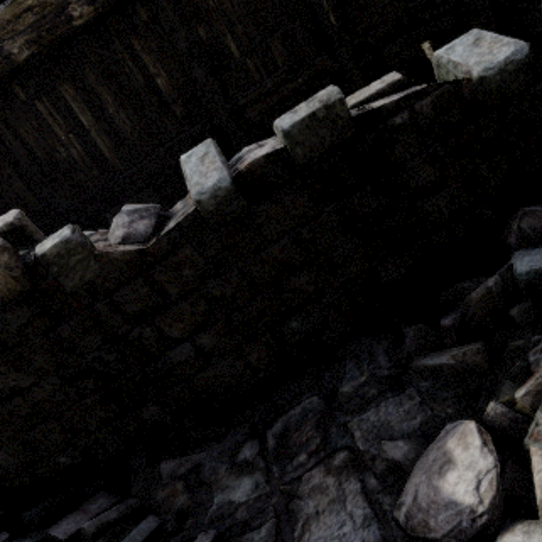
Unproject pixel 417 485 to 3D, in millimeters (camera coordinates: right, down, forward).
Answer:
(1111, 1624, 3792)

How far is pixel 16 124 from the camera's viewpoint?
9.84 m

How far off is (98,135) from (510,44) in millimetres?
7451

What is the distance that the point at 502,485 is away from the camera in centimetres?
345

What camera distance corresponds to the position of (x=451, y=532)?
3.51m

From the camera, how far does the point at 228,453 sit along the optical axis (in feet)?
17.6

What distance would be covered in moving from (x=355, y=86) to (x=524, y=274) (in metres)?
7.05

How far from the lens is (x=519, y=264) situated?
4.66 metres

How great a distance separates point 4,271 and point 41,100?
6.25 m

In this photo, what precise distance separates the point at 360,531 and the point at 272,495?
98 centimetres

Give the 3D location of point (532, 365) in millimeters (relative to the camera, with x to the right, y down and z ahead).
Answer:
(2045, 756, 4055)

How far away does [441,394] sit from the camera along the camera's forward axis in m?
4.67

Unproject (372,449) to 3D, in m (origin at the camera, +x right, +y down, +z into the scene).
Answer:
(0.91, 1.62, 4.58)

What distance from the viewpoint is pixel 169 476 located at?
5.45m

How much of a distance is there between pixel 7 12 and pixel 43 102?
4.12 feet

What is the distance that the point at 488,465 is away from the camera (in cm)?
349

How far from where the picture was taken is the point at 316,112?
14.4ft
